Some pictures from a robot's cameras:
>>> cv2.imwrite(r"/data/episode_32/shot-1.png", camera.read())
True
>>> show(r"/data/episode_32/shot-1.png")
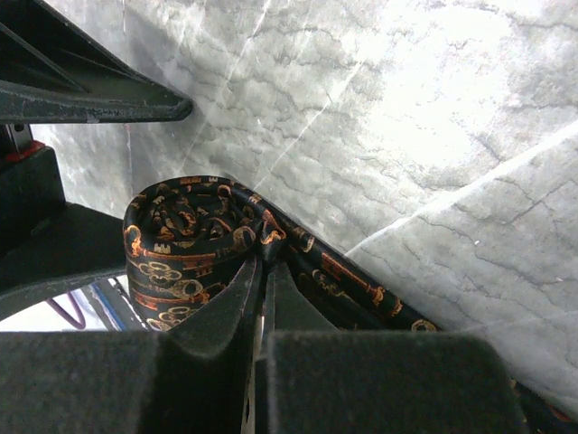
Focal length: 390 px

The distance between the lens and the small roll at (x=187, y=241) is 13.9 centimeters.
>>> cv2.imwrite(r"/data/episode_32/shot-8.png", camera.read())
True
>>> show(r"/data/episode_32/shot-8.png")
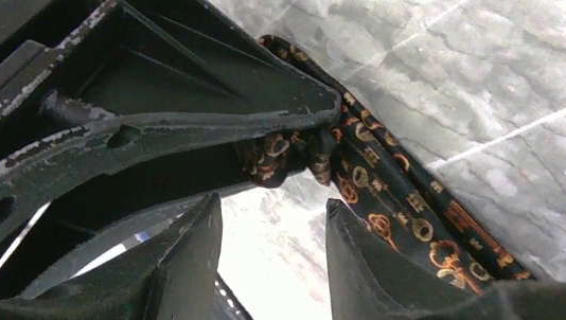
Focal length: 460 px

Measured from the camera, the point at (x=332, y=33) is 16.4 centimeters away.
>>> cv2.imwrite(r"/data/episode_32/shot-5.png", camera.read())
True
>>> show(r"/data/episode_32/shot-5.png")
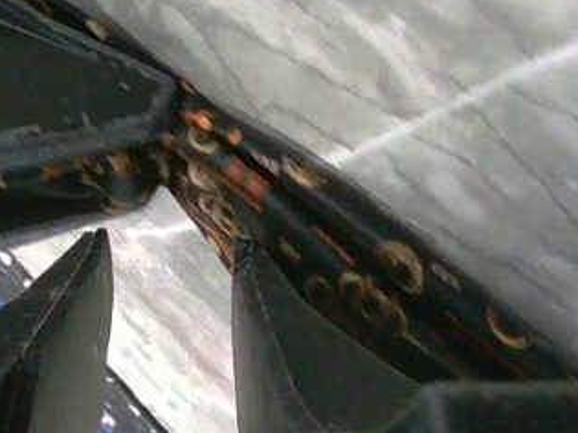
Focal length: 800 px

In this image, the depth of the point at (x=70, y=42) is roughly 14.5 centimeters.
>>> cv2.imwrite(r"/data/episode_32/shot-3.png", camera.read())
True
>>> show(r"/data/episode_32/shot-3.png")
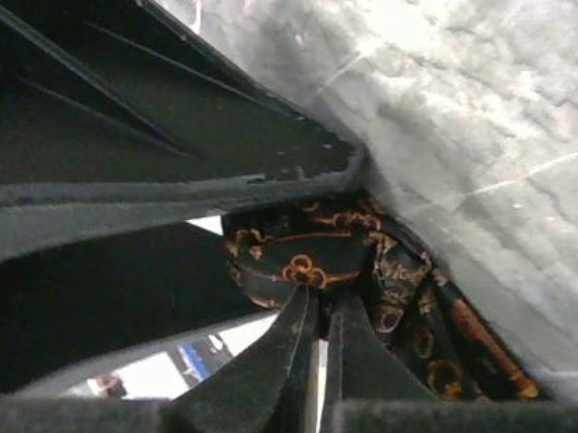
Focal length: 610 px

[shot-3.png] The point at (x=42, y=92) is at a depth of 12.8 centimeters.
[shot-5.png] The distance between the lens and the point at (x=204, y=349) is 22.3 centimeters.
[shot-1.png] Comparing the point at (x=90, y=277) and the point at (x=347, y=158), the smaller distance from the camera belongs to the point at (x=347, y=158).
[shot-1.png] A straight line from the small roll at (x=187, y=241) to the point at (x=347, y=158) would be 6.4 centimeters long.
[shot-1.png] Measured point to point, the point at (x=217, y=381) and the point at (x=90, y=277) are 17.0 centimeters apart.
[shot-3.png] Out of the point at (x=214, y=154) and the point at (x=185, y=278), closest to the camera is the point at (x=214, y=154).
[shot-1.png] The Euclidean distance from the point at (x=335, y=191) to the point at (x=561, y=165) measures 6.0 centimeters.
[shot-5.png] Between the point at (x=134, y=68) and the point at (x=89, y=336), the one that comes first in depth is the point at (x=89, y=336).
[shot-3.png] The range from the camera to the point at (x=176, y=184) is 12.1 centimeters.
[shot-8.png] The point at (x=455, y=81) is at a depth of 13.7 centimeters.
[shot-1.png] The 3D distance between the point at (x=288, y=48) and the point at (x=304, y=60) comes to 0.7 centimeters.
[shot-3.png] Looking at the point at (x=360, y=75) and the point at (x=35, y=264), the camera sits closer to the point at (x=360, y=75).
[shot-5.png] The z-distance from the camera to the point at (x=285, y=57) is 12.6 centimeters.
